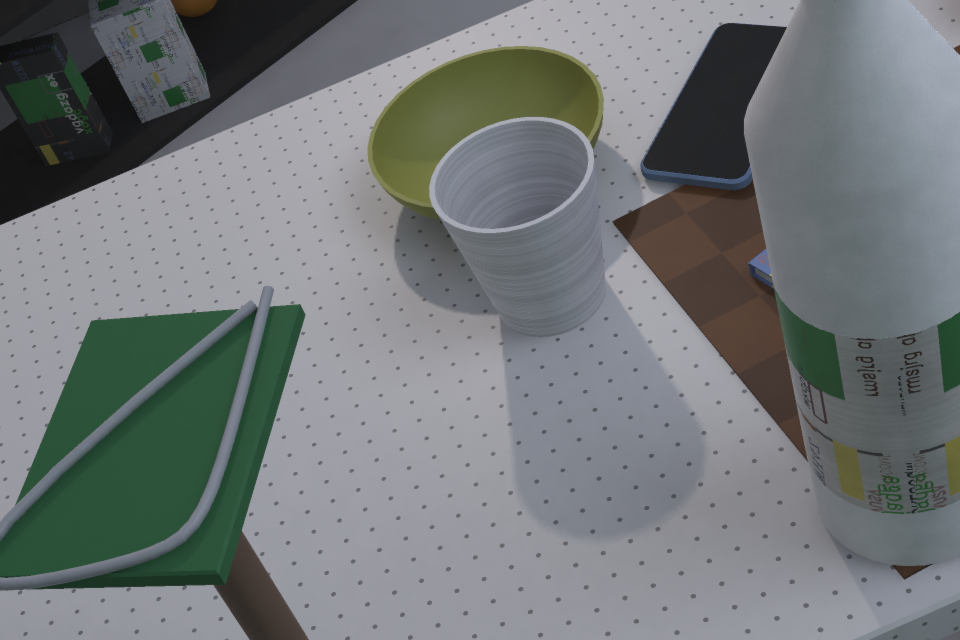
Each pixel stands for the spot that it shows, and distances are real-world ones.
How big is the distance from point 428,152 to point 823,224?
0.46 meters

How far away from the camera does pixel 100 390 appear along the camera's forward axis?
606mm

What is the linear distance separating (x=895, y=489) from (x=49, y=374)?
527 mm

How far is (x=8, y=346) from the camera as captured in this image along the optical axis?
1.02 meters

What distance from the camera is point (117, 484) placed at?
0.57 m

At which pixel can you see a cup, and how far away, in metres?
[519, 187], 0.909 metres

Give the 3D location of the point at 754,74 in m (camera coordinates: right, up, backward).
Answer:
(0.167, 0.149, -0.991)

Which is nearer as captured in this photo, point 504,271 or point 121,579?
point 121,579

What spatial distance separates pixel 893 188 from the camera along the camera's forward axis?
1.889 feet

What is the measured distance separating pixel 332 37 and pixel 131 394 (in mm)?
1710

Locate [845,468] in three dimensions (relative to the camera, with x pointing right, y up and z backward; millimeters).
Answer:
(158, -64, -704)

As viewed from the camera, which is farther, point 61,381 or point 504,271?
point 61,381

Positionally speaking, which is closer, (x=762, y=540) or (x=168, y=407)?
(x=168, y=407)

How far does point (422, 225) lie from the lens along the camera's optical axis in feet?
3.25

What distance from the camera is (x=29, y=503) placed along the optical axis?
0.57m

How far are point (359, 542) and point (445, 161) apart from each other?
208 millimetres

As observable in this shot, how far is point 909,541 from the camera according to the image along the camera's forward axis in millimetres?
725

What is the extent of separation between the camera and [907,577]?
73.7 centimetres
